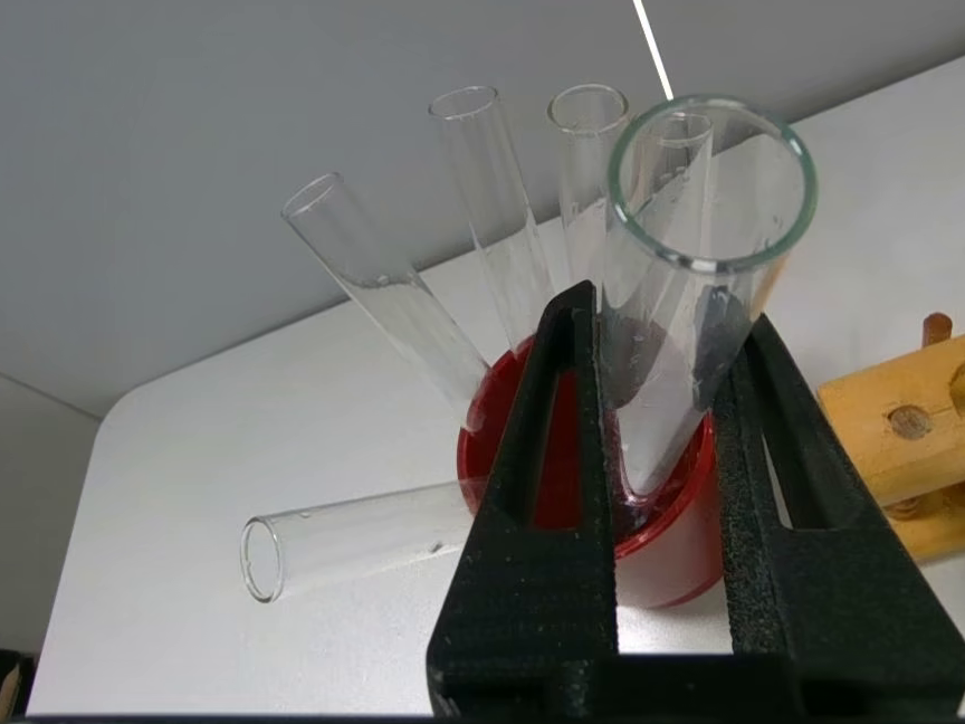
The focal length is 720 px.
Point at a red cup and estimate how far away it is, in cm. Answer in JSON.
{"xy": [670, 552], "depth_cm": 20.8}
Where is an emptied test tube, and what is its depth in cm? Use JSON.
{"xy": [467, 114], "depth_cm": 18.0}
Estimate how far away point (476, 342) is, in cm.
37.5
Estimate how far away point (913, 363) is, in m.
0.192
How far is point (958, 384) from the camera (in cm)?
19.0
